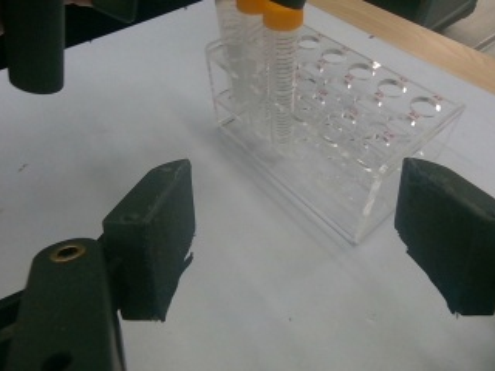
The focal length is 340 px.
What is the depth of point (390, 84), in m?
0.21
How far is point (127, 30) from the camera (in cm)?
38.9
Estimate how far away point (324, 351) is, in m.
0.18
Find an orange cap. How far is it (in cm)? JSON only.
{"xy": [282, 19], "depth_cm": 16.6}
